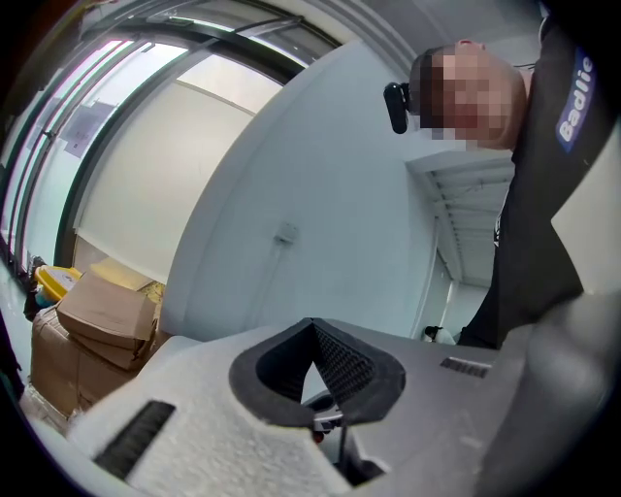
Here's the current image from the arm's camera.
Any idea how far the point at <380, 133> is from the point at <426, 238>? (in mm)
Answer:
Best guess: 1108 millimeters.
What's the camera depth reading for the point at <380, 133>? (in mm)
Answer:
Maybe 895 millimeters.
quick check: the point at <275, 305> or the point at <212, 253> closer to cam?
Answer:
It's the point at <212, 253>.
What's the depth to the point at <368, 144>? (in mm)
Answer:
Looks like 820 millimeters.
